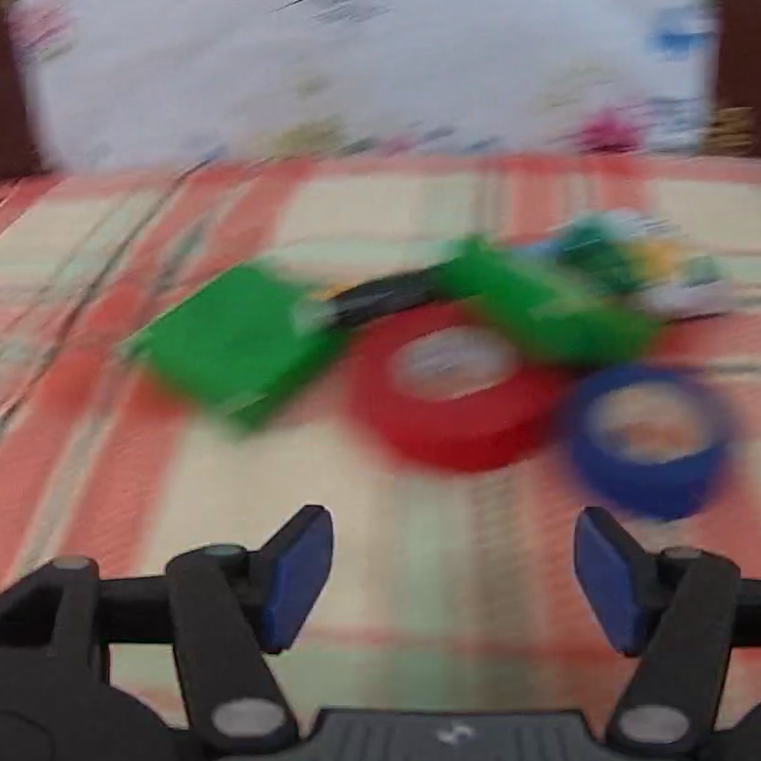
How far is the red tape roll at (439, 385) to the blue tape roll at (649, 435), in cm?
6.6 centimeters
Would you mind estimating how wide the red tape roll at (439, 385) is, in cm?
6.9 centimeters
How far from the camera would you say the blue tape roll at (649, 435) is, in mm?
195 millimeters
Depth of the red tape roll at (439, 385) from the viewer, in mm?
212 millimeters
